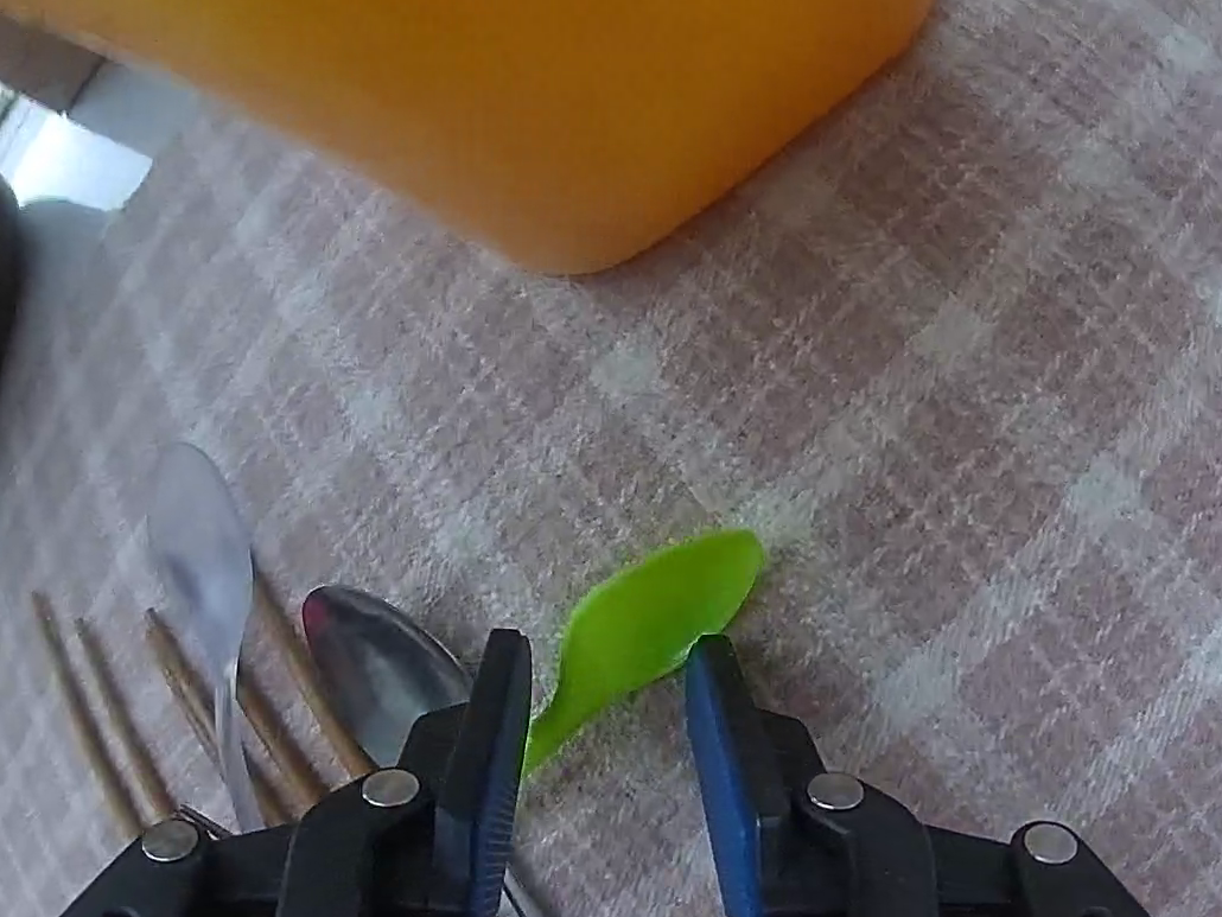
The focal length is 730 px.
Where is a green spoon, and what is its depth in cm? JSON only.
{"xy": [637, 622], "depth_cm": 12.6}
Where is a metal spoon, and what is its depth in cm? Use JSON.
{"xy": [387, 670], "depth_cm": 13.7}
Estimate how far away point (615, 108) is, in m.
0.093
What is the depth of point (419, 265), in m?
0.159
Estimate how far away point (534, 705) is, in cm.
13.6
